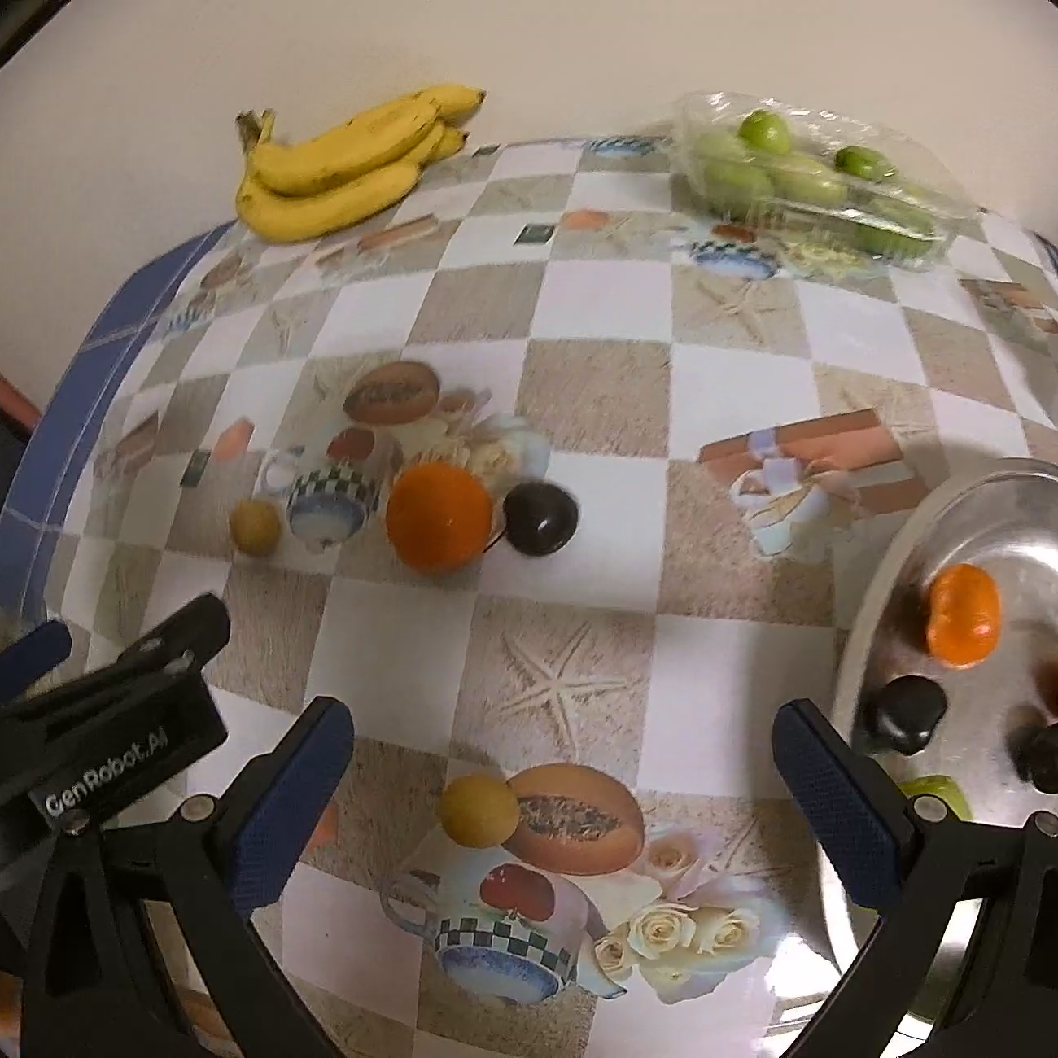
Is the dark round fruit at pixel <540, 512> too wide for the fingers, given they open to 0.01 m? Answer yes or no. yes
Answer down or up: on screen, which way is the small yellow fruit at pixel <477, 806> from the dark round fruit at pixel <540, 512>? down
